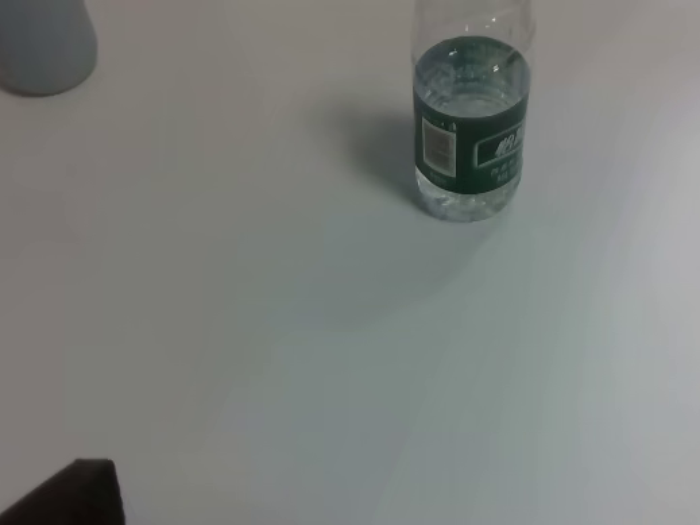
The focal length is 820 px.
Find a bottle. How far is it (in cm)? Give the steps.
Position in the image: (471, 136)
Opposite edges: (413, 111), (525, 111)
Span in pixels = 525 - 413 = 112 px
Actual span ≈ 4.9 cm
Distance = focal length · actual span / span in pixels = 820 · 4.9 / 112 = 35.9 cm
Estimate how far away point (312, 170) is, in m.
0.434
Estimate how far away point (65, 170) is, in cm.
42.9
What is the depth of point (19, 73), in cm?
45.1
